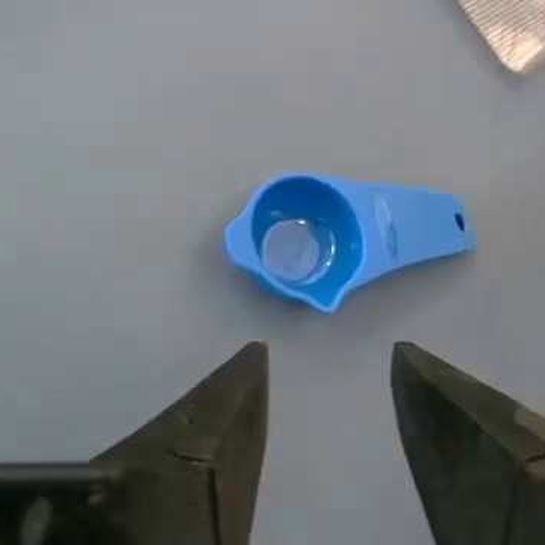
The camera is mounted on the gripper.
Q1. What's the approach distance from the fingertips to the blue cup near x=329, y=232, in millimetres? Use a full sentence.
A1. Looking down the gripper's axis, the fingertips are behind the blue cup near x=329, y=232 by 108 mm.

